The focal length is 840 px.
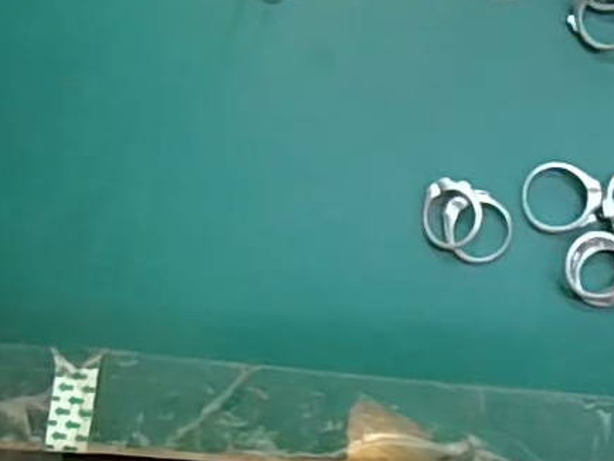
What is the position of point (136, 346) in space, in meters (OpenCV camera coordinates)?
(-0.050, 0.034, 0.255)

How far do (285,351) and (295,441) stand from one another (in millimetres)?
26

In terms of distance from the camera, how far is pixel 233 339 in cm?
25.4

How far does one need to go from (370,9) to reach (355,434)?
12.9 centimetres

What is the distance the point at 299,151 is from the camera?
25.7 cm

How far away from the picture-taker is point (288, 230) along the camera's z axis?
0.257m

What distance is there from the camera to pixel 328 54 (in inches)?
10.08

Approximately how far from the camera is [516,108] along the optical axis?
0.833 ft

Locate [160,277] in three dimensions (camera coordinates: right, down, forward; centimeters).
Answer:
(-4.4, 1.4, 25.7)

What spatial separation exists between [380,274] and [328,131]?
0.047 m

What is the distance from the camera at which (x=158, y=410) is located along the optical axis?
25.3cm

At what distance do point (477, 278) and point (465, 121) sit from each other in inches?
1.90

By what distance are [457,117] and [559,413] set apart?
9.3cm

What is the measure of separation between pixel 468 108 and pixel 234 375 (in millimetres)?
107

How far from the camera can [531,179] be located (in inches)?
9.89

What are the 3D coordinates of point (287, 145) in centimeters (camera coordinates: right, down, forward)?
(-0.6, -2.6, 25.8)

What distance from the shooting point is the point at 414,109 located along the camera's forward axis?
256 millimetres

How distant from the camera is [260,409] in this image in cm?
25.1
